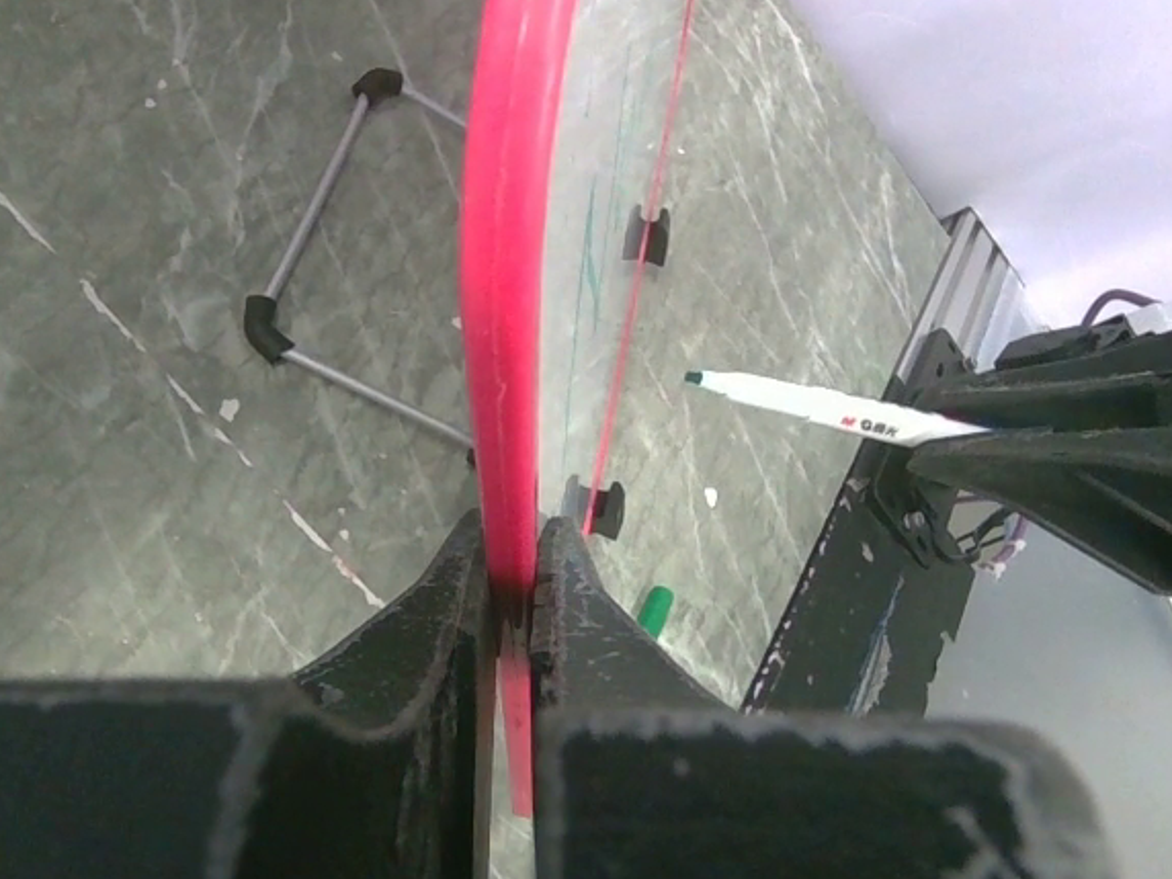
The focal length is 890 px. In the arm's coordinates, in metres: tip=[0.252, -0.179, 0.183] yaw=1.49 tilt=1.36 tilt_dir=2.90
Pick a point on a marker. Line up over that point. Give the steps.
Marker: pixel (898, 425)
Where the gripper would land: (201, 661)
Error right in the picture ≈ 0.111 m
Error up in the picture ≈ 0.048 m
Picture right, in the arm's axes = (cos(yaw), sin(yaw)) = (cos(1.49), sin(1.49)) = (0.081, 0.997)
Picture up, in the arm's axes = (-sin(yaw), cos(yaw)) = (-0.997, 0.081)
Move = error right × picture right + error up × picture up = 0.111 × (0.081, 0.997) + 0.048 × (-0.997, 0.081) = (-0.039, 0.115) m
Target = tip + move = (0.252, -0.179) + (-0.039, 0.115) = (0.213, -0.064) m
Length of the move = √((-0.039)² + 0.115²) = 0.121 m
Lined up to begin with (within 0.02 m)? 0.121 ≥ 0.02, so no
